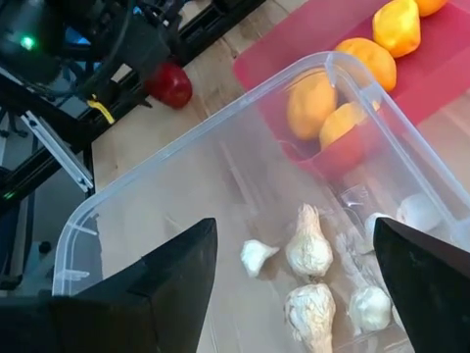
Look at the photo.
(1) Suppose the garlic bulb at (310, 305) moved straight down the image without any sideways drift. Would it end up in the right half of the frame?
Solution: yes
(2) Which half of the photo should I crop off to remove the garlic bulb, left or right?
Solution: right
